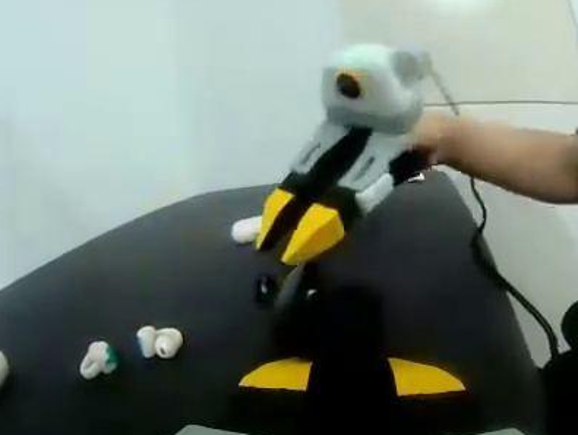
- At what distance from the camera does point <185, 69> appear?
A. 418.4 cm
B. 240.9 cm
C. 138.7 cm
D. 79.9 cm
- D. 79.9 cm
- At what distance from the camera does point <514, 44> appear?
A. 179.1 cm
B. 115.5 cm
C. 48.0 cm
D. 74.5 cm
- C. 48.0 cm
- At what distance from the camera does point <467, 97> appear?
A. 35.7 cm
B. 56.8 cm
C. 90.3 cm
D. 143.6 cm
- B. 56.8 cm
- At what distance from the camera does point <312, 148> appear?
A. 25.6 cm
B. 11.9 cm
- A. 25.6 cm
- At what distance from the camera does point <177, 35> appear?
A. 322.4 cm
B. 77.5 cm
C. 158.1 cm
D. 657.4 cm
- B. 77.5 cm
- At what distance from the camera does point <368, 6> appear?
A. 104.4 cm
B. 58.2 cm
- B. 58.2 cm
